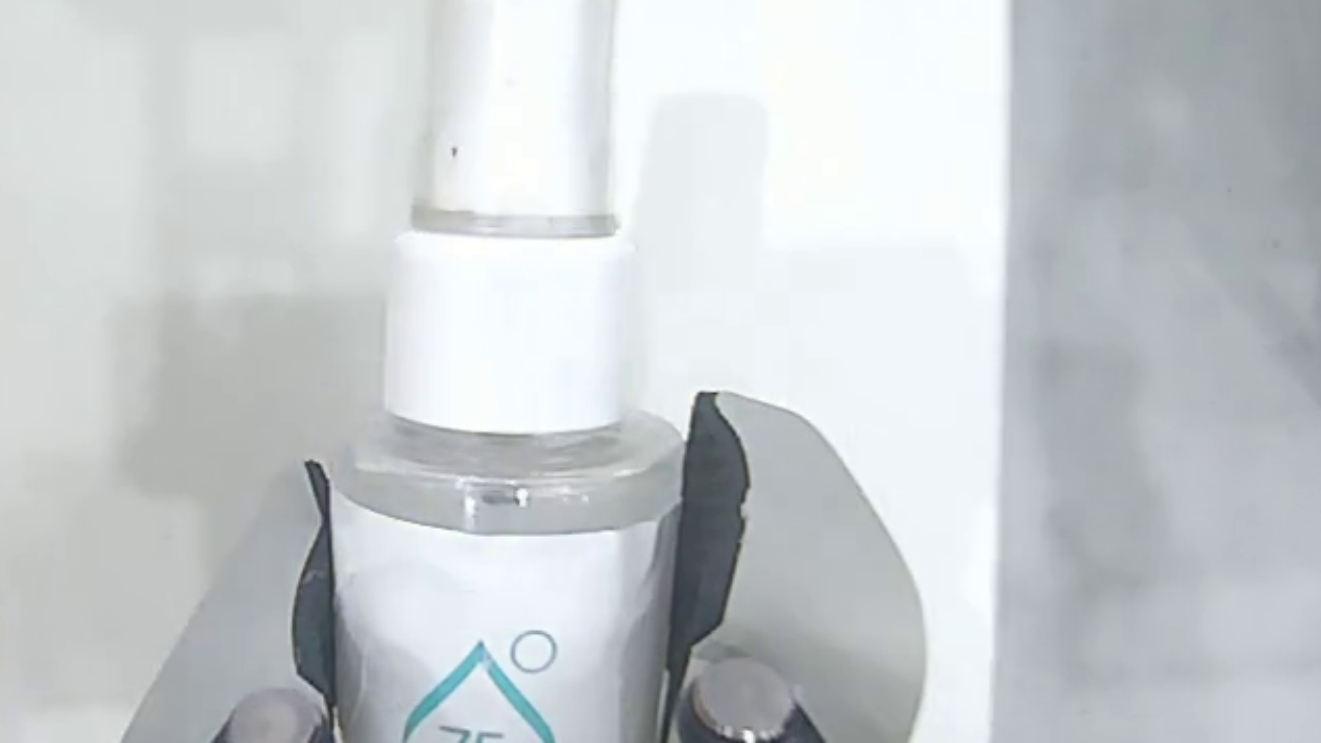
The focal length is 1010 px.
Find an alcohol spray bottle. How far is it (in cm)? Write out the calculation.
Position in the image: (503, 514)
Endpoints: (332, 537), (673, 537)
Apparent size = 673 - 332 = 341 px
Real size ≈ 3.5 cm
Depth = focal length * real size / apparent size = 1010 * 3.5 / 341 = 10.4 cm
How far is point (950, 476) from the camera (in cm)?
15.6
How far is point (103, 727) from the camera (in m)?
0.202
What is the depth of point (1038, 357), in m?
0.698
